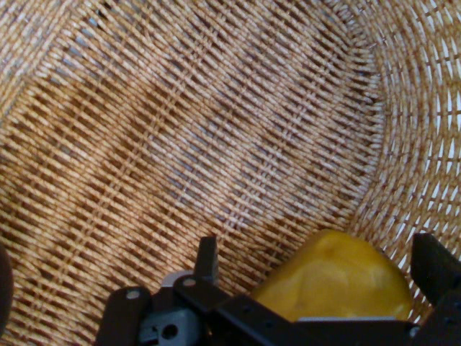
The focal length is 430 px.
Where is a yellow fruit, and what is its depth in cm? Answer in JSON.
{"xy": [335, 282], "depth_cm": 17.4}
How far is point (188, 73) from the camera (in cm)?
22.1
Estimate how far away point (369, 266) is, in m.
0.177
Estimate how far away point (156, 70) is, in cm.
21.7
